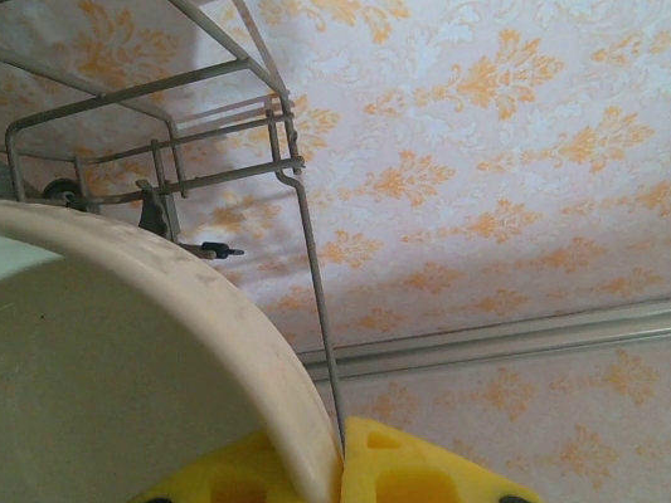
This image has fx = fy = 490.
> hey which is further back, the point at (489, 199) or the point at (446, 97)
The point at (489, 199).
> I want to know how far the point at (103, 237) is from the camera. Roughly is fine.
69 millimetres.
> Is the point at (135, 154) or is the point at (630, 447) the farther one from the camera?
The point at (630, 447).
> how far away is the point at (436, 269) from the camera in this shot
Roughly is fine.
444 millimetres.
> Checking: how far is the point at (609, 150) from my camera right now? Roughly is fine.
323 millimetres.
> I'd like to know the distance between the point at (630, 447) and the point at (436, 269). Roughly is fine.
268 millimetres.
